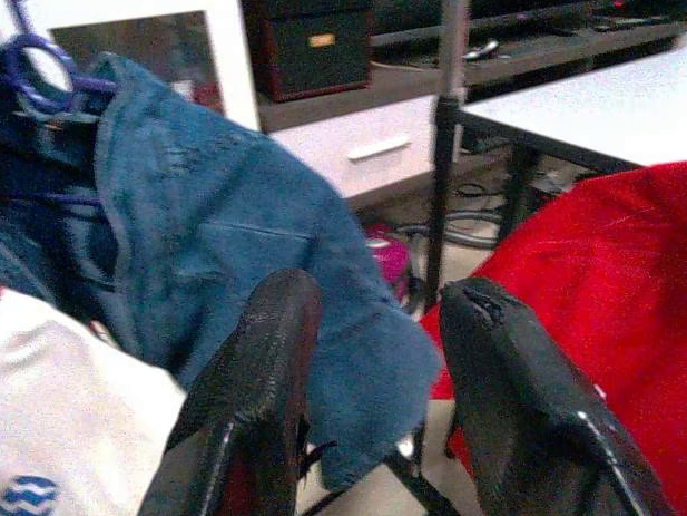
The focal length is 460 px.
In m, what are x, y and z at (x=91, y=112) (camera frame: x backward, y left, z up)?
(-0.235, 0.131, 0.076)

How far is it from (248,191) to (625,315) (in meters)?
0.33

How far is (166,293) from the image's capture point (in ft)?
0.78

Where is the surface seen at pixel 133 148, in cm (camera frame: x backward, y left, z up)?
(-21.2, 9.9, 5.1)

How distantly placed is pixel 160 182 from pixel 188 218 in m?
0.02

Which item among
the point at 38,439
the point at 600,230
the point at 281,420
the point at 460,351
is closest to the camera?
the point at 281,420

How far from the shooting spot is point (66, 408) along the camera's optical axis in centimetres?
19.5

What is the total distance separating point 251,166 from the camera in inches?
9.06

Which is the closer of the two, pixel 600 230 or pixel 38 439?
pixel 38 439

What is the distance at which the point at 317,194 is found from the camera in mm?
247

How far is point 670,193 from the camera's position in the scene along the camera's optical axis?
0.33m

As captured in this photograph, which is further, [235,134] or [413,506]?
[413,506]

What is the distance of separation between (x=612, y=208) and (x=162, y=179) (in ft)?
1.13

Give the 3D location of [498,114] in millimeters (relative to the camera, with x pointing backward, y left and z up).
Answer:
(-578, -198, 184)

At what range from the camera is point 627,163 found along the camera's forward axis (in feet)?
1.40

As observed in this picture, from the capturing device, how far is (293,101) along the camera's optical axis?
1.02 metres

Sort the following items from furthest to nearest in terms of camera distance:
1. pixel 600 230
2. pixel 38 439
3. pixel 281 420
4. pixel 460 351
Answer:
1. pixel 600 230
2. pixel 38 439
3. pixel 460 351
4. pixel 281 420

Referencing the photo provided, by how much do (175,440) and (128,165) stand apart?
0.18 meters

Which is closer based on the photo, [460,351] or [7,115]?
[460,351]

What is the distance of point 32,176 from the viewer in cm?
24.1

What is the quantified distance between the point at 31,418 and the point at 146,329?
6.1 centimetres

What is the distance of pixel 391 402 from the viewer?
0.33 metres

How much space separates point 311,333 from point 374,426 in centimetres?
26.8
